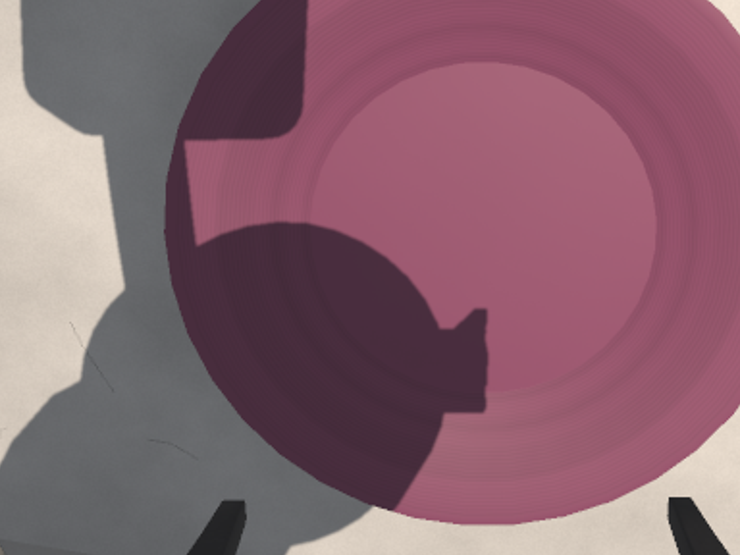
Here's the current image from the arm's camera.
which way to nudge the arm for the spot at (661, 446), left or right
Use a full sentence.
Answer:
With respect to the fingers, the spot at (661, 446) is located on the right.
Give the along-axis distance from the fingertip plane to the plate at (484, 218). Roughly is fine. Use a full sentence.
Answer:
Depth-wise, along the approach, the plate lies in front of the fingers by 6 inches.
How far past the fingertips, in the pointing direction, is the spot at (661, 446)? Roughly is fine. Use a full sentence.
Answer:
The approach depth from the fingertips to the spot at (661, 446) is about 6 inches.
